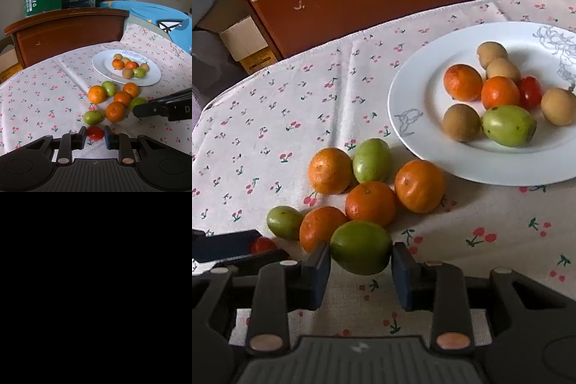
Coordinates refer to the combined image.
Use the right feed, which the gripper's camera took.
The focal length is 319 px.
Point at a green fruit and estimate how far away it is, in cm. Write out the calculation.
Location: (360, 247)
Endpoints: (355, 274), (365, 221)
Span in the image = √((365 − 355)² + (274 − 221)²) = 54 px
Actual span ≈ 2.5 cm
Distance = focal length × actual span / span in the image = 319 × 2.5 / 54 = 14.8 cm
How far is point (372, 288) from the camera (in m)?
0.177
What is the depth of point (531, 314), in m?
0.060
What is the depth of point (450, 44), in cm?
28.8
